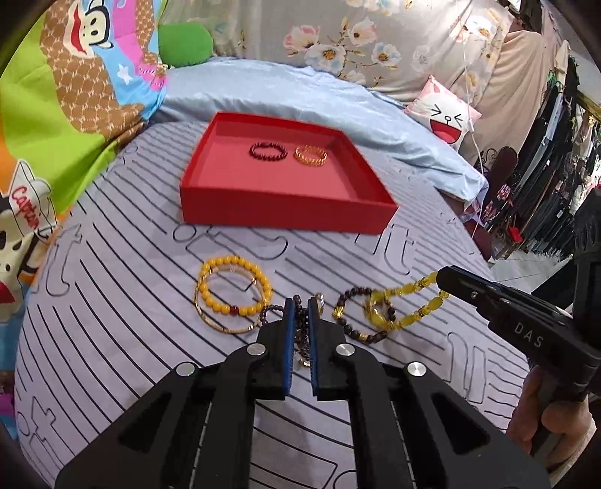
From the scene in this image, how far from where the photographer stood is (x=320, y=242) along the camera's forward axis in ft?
0.85

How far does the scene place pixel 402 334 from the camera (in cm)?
20.5

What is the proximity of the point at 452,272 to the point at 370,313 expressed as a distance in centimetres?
9.2

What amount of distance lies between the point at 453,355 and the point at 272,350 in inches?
9.38

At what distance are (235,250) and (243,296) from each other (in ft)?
0.17

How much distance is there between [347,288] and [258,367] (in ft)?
0.57

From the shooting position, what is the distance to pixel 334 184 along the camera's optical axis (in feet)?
1.14

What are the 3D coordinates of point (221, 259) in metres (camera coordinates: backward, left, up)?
(-0.208, 0.075, -0.014)

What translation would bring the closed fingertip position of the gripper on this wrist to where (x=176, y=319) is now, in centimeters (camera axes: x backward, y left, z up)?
(-3.2, 10.1, -2.6)

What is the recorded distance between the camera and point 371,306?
0.22 metres

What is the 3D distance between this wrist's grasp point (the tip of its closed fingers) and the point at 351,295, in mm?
105

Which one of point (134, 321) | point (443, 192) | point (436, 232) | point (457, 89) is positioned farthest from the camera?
point (457, 89)

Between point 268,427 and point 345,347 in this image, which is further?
point 268,427

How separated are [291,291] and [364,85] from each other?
4.548ft

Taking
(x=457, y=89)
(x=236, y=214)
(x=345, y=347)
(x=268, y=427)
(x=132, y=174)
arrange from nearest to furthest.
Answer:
(x=345, y=347) < (x=268, y=427) < (x=236, y=214) < (x=132, y=174) < (x=457, y=89)

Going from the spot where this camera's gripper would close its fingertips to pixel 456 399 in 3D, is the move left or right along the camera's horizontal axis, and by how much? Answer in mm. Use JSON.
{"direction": "right", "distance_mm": 44}

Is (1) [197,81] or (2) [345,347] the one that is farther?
(1) [197,81]

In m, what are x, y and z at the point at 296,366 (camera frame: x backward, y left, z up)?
(-0.165, 0.003, -0.096)

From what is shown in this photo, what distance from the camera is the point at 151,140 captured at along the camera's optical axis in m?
0.33

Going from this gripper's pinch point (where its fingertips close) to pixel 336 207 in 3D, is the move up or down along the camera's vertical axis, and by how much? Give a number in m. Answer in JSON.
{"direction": "up", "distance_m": 0.074}

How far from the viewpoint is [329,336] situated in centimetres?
8.3

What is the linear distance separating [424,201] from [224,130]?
1.328ft

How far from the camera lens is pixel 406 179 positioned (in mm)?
452

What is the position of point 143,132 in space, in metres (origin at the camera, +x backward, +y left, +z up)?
(-0.344, 0.314, 0.224)

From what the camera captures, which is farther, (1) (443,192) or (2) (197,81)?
(1) (443,192)

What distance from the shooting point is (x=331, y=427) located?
0.442 feet

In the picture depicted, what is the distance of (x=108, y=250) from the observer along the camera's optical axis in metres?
0.17
